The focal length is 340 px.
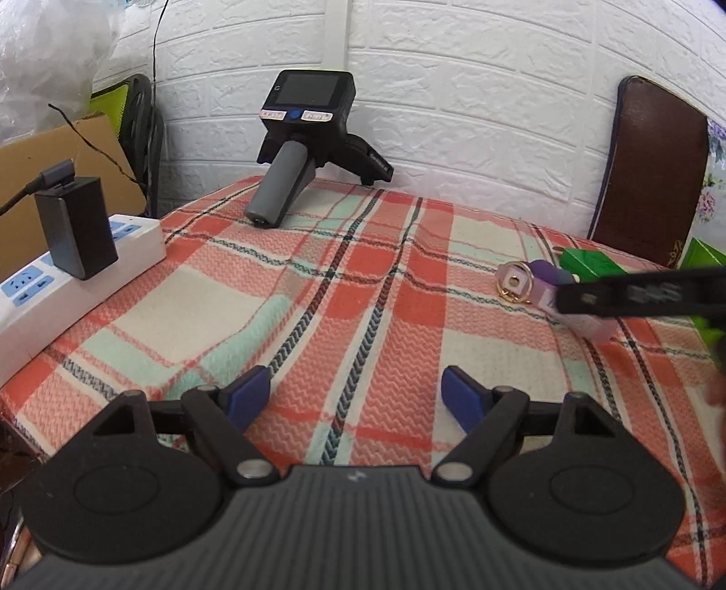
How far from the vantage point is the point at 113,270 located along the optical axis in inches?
7.33

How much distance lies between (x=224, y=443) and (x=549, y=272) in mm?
244

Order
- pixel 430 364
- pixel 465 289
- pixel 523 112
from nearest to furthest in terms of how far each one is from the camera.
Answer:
pixel 430 364
pixel 465 289
pixel 523 112

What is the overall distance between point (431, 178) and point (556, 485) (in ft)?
1.392

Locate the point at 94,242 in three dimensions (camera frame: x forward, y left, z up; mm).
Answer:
(150, 148, 29)

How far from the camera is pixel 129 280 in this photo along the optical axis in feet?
0.669

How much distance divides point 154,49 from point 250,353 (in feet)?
1.926

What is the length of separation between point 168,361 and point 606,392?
0.245m

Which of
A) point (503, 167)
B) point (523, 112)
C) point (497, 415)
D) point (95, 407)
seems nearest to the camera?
point (497, 415)

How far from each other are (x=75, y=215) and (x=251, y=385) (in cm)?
13.6

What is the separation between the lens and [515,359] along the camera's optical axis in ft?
0.566

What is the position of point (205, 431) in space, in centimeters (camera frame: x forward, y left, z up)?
(7.0, 3.5, -3.3)

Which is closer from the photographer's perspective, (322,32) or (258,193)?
(258,193)

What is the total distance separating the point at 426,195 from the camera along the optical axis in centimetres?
43.6

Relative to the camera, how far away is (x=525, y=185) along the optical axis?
0.390 m

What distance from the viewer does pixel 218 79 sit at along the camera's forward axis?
0.413 metres

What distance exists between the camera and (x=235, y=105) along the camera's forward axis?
0.431 meters

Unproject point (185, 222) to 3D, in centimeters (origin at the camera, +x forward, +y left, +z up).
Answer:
(28.9, 16.0, 6.7)

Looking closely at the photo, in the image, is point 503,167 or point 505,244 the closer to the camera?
point 505,244

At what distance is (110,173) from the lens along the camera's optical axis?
0.326 meters

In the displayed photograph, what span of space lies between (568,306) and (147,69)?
0.683m

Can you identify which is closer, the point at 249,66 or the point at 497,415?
the point at 497,415

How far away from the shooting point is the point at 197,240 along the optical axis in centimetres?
25.9
